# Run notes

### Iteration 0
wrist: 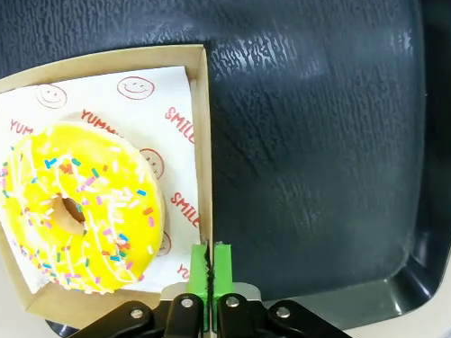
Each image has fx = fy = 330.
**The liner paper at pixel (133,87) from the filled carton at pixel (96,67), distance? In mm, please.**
22 millimeters.


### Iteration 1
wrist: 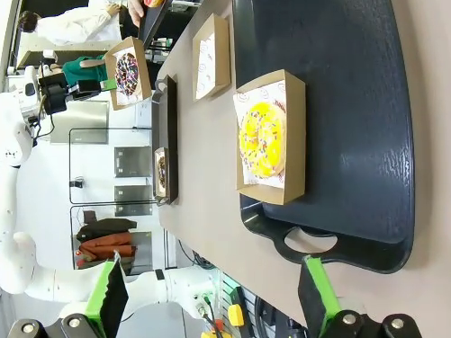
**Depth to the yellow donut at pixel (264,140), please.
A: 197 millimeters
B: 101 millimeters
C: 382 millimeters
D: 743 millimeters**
C: 382 millimeters

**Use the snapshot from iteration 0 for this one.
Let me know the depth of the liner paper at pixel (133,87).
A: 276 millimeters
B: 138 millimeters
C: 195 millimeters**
B: 138 millimeters

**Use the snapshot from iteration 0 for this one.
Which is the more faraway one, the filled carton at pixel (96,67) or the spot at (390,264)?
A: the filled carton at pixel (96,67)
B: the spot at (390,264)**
B: the spot at (390,264)

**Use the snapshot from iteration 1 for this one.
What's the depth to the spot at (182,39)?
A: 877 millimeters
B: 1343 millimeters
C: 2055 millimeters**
A: 877 millimeters

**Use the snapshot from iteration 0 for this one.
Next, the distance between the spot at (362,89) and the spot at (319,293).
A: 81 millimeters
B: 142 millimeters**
B: 142 millimeters

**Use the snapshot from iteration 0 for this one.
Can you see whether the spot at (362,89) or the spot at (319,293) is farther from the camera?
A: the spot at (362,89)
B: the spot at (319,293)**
B: the spot at (319,293)

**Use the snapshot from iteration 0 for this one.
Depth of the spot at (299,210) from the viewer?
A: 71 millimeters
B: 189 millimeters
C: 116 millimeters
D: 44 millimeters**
B: 189 millimeters

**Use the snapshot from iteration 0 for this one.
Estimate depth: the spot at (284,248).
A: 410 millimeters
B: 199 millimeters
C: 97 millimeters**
B: 199 millimeters

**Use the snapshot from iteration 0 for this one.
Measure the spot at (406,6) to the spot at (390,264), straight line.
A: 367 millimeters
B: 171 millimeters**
B: 171 millimeters

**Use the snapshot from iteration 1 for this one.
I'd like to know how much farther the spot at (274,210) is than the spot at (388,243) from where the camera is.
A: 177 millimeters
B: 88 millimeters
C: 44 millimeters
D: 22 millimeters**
A: 177 millimeters

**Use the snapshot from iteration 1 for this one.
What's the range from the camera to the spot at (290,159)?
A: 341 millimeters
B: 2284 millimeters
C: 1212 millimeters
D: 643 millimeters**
A: 341 millimeters

